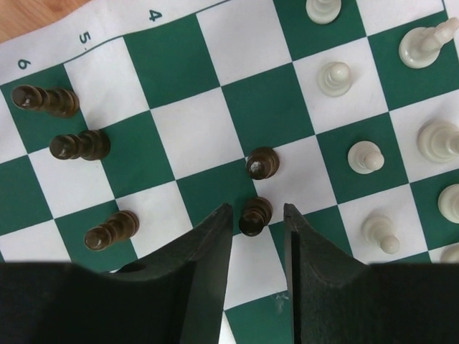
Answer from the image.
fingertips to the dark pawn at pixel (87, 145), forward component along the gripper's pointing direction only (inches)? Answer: 0.8 inches
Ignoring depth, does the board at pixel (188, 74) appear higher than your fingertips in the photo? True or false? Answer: true
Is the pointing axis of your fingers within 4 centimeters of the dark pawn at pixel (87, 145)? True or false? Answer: false
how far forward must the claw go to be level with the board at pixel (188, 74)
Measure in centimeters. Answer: 5.3 centimeters
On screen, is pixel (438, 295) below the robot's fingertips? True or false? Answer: true
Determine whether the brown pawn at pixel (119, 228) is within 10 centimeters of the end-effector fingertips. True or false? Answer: true
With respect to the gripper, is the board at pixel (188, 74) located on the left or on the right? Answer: left
